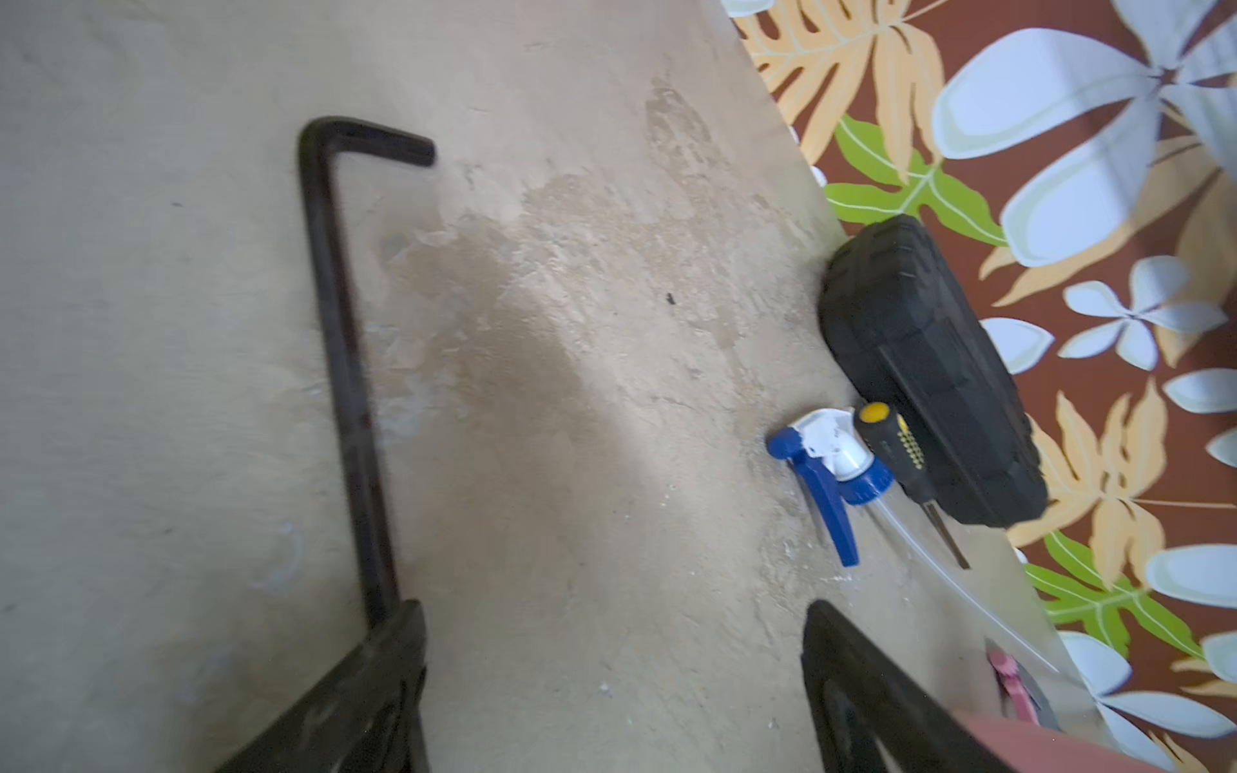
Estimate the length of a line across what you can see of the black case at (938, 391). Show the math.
True size ≈ 25.3 cm
Edge pixels: (849, 240), (1015, 523)
Size in the image = √((1015 − 849)² + (523 − 240)²) = 328 px
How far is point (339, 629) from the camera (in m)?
0.106
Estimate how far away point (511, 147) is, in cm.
18.7
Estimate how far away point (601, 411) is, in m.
0.177
